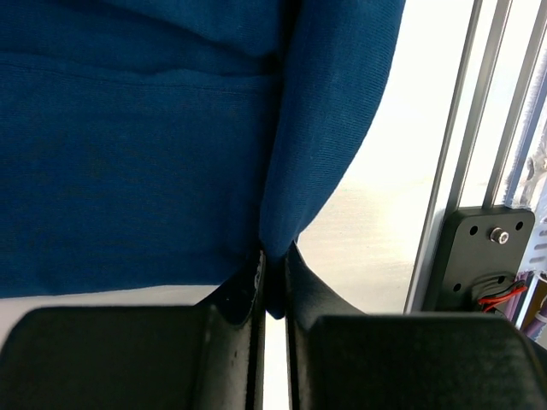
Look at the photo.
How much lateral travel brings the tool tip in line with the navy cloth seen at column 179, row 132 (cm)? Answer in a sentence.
With respect to the gripper tips, the lateral displacement of the navy cloth seen at column 179, row 132 is 4 centimeters to the left.
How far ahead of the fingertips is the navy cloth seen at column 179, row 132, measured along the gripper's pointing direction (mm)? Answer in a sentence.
In the gripper's forward direction, the gap from the tips to the navy cloth seen at column 179, row 132 measures 26 millimeters.
